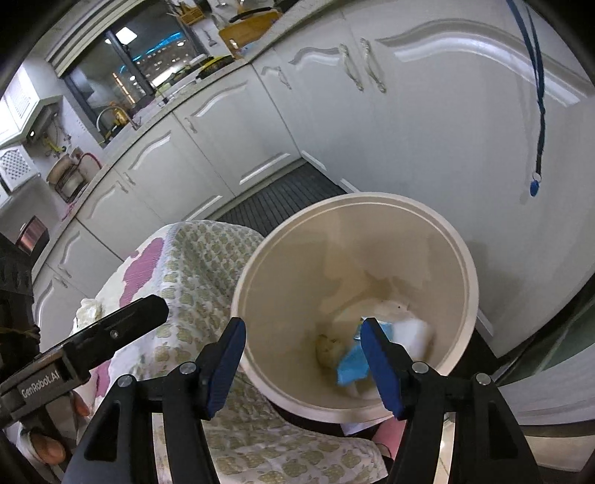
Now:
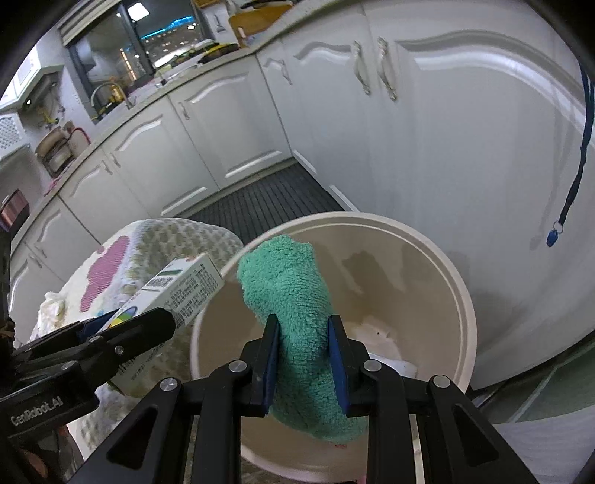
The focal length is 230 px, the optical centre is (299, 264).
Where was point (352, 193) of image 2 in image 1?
[362, 183]
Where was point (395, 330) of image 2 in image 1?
[413, 302]
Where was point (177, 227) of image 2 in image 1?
[205, 227]
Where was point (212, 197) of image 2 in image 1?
[228, 204]
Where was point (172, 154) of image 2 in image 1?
[185, 167]
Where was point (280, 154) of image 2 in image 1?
[289, 156]
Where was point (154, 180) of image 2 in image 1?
[170, 194]
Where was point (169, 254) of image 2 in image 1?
[200, 251]
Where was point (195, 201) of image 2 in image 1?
[212, 210]
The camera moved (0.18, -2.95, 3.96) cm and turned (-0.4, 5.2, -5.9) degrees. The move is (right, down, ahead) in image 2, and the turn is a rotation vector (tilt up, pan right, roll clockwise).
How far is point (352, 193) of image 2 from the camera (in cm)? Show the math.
Match in image 1: (362, 183)
Lens distortion: too large to triangulate
Depth ~ 68.6 cm
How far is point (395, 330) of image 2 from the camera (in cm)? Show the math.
Match in image 1: (413, 302)
Lens distortion: too large to triangulate
Depth ~ 34.8 cm
